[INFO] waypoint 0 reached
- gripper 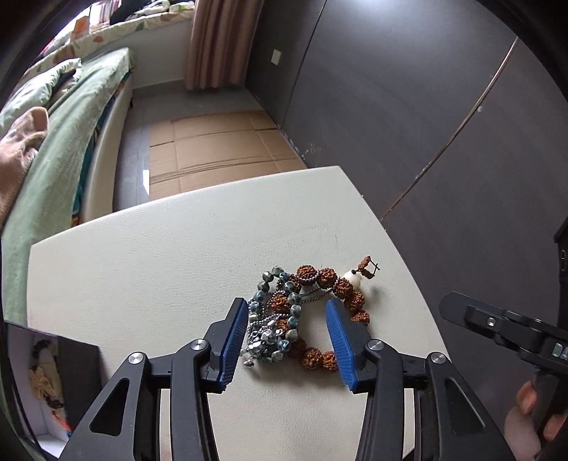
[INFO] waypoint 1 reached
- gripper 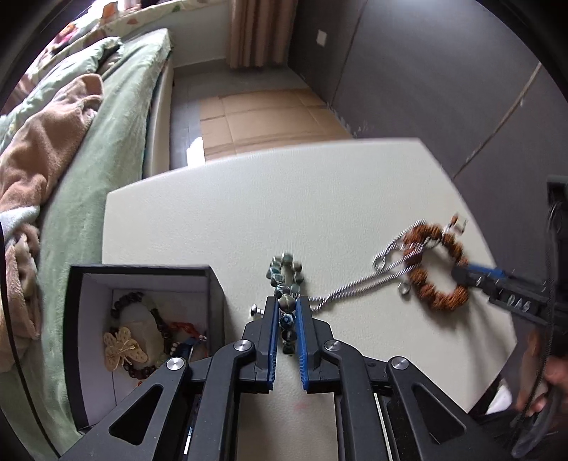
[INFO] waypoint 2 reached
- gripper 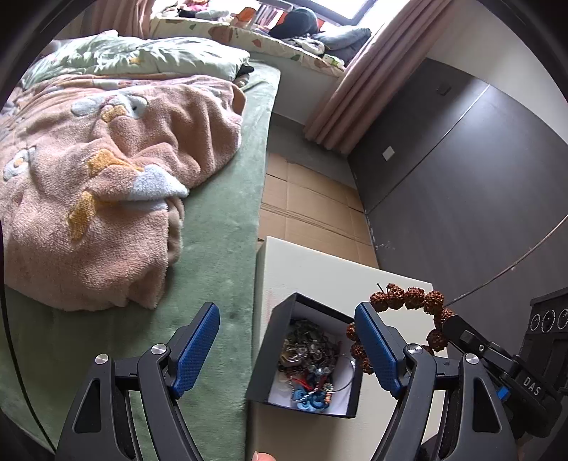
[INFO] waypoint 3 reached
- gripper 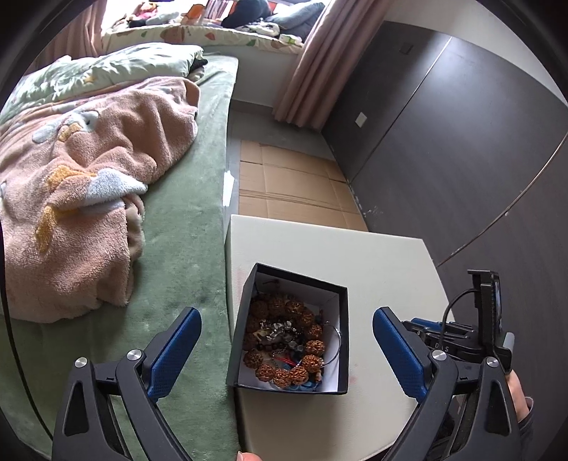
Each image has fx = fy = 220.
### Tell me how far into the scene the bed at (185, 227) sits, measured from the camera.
about 26.3 cm

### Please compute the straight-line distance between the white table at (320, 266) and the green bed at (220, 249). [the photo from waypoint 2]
about 15.2 cm

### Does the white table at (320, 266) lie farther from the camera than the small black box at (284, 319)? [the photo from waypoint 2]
yes

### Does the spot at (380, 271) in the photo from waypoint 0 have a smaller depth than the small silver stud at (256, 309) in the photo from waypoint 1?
no

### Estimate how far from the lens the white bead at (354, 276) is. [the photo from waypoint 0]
about 19.5 cm

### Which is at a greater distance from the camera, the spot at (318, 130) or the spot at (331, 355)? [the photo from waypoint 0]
the spot at (318, 130)

